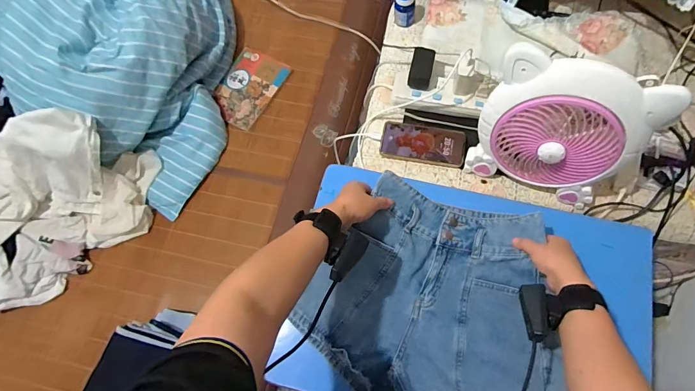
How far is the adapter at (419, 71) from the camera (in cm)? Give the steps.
Edge pixels: (426, 47), (416, 89)
Physical size across the line of sight ≈ 8.5 cm
Size in pixels = √((426 - 416)² + (89 - 47)²) = 43 px
Focal length ≈ 360 px
Distance = focal length · physical size / size in pixels = 360 · 8.5 / 43 = 71.2 cm
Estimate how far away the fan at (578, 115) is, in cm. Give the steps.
Edge pixels: (506, 51), (687, 108)
Physical size across the line of sight ≈ 30.2 cm
Size in pixels = √((687 - 506)² + (108 - 51)²) = 190 px
Distance = focal length · physical size / size in pixels = 360 · 30.2 / 190 = 57.2 cm
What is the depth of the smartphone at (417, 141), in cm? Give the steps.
Edge pixels: (381, 138), (466, 150)
Physical size across the line of sight ≈ 16.6 cm
Size in pixels = √((466 - 381)² + (150 - 138)²) = 86 px
Distance = focal length · physical size / size in pixels = 360 · 16.6 / 86 = 69.5 cm
